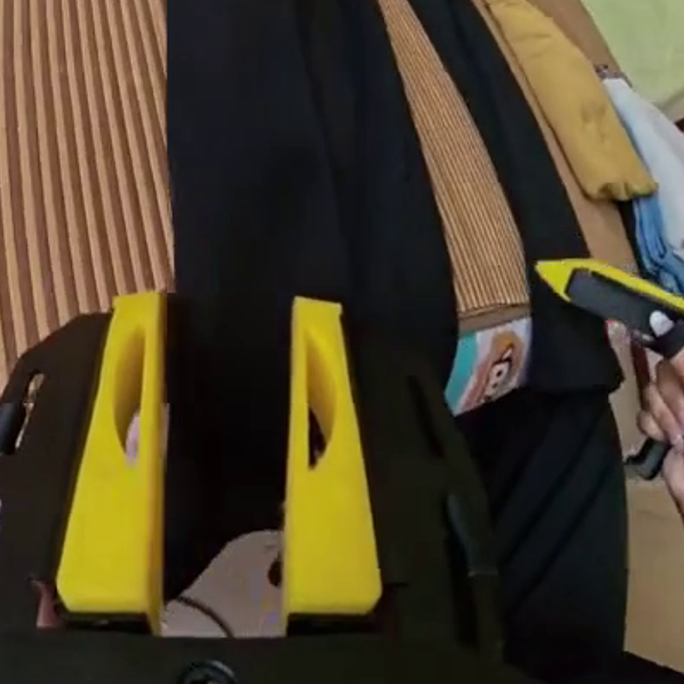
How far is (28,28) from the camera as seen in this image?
210mm

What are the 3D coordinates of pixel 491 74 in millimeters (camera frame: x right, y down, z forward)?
(202, -325, 550)

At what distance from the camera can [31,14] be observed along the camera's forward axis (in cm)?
21.2

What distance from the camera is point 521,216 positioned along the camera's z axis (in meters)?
0.524

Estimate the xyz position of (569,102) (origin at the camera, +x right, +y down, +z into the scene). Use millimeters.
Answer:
(379, -365, 690)

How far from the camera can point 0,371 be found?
0.594ft

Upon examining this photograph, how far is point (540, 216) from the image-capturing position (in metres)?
0.531

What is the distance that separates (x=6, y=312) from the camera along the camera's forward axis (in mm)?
189

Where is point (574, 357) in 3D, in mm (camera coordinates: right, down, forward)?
(248, 18, 497)

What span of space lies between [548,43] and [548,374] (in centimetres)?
57.9

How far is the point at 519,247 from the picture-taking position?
0.516 m

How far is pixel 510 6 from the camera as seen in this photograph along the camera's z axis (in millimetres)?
681

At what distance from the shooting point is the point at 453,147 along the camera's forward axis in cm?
47.3
